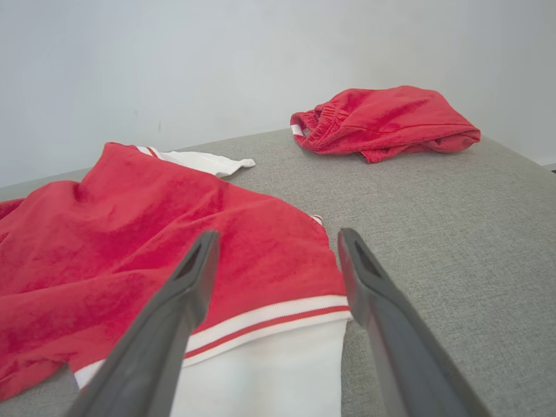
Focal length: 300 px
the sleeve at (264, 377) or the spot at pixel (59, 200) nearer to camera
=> the sleeve at (264, 377)
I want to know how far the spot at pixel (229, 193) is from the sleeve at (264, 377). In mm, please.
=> 141 millimetres
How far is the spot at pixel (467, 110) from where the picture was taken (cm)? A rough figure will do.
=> 69 centimetres
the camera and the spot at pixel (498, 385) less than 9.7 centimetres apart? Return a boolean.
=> false
